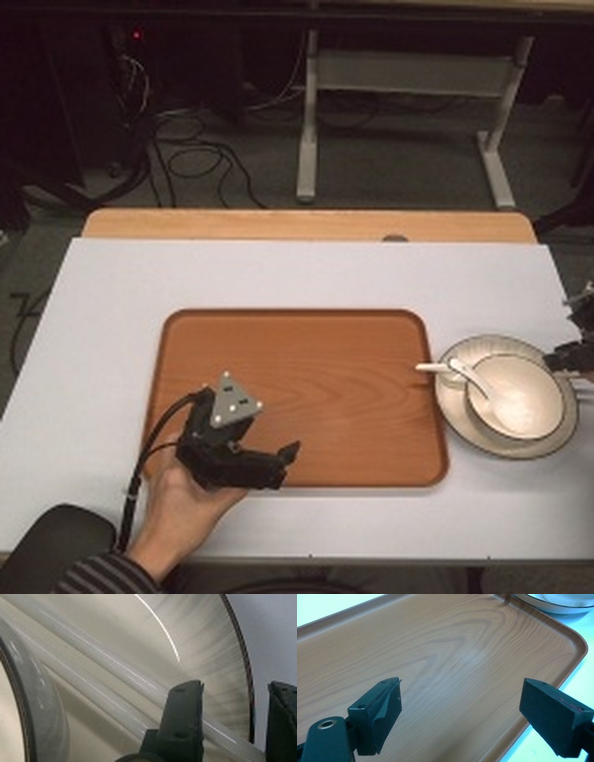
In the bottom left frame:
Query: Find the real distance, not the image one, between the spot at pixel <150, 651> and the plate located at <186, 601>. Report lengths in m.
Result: Somewhere around 0.025 metres.
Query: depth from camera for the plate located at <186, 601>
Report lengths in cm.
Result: Roughly 13.3 centimetres.
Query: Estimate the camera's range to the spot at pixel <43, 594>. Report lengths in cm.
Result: Approximately 15.5 centimetres.
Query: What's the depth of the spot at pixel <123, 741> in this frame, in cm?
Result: I'd estimate 13.9 centimetres.
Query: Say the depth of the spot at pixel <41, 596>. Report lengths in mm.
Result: Looks like 155 millimetres.
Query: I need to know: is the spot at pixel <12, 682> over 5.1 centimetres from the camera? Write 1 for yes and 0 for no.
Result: 1
